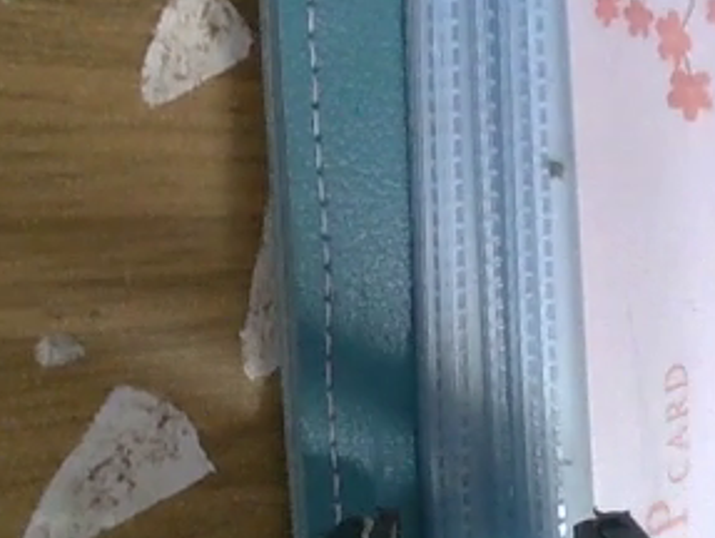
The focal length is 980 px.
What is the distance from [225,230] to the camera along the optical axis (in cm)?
9.2

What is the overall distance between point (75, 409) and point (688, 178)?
6.2 centimetres

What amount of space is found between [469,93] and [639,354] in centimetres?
3.2

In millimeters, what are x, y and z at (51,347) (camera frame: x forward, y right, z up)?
(86, -25, -7)

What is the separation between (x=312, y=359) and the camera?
0.301 feet

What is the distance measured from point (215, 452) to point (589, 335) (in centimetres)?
3.7

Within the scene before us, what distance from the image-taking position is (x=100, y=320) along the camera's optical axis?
8.8 cm

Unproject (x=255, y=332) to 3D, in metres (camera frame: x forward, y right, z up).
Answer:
(0.095, -0.009, -0.006)

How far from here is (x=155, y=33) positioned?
0.085 m

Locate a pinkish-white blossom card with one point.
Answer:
(696, 217)

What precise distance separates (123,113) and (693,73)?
5.5cm

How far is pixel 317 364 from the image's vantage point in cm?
9.2

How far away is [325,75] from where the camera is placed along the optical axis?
0.087m

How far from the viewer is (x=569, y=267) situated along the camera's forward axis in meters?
0.091

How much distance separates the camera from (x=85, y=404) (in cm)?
8.8
